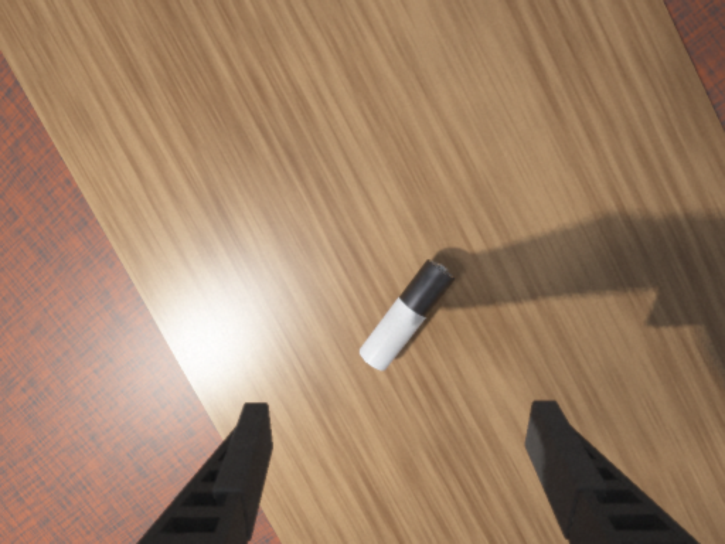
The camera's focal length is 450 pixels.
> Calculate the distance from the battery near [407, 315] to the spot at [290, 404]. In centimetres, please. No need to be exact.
7 cm
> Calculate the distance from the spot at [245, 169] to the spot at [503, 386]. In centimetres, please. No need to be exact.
15 cm
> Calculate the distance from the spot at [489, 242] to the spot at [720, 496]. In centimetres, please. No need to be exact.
15 cm
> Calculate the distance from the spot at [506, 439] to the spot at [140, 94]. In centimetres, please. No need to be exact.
22 cm
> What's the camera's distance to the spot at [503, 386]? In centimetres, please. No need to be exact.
20 cm
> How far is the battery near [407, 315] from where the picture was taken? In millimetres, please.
186 mm
